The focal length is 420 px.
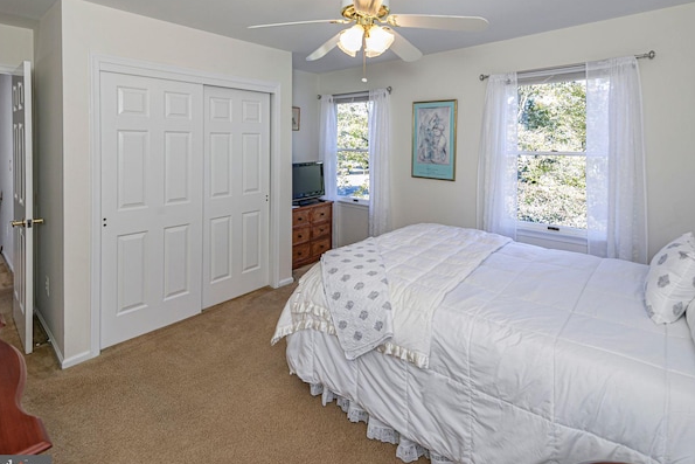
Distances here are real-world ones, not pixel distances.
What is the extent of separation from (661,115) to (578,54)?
0.77 meters

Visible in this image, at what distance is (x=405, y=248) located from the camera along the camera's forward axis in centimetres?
276

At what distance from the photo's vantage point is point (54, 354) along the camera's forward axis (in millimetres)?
2942

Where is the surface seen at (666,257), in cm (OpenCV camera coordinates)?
(147, 12, 196)

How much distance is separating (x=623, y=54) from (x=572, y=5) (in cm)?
64

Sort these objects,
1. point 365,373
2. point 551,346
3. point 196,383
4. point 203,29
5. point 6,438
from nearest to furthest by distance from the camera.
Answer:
1. point 6,438
2. point 551,346
3. point 365,373
4. point 196,383
5. point 203,29

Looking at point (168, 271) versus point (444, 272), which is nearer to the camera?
point (444, 272)

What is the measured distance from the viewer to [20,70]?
2.82 m

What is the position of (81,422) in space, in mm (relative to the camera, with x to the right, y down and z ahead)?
(-1430, 1022, 2246)

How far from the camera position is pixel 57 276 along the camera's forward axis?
2.94 m

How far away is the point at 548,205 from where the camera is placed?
12.2ft

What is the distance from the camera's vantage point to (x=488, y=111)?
381cm

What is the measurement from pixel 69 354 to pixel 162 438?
1178 mm

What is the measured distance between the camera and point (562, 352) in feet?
5.17

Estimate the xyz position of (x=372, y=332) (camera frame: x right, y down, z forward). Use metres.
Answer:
(0.12, 0.48, 2.01)

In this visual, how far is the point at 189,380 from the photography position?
2676 mm

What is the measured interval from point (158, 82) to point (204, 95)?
439 millimetres

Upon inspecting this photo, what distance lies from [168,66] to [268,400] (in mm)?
2533

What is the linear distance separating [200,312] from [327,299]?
1.93 metres

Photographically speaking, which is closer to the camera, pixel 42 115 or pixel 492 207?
pixel 42 115

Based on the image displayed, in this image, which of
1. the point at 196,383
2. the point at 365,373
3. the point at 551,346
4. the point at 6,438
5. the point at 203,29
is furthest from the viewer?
the point at 203,29

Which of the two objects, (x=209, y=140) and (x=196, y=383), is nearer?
(x=196, y=383)

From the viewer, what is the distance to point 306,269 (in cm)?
501
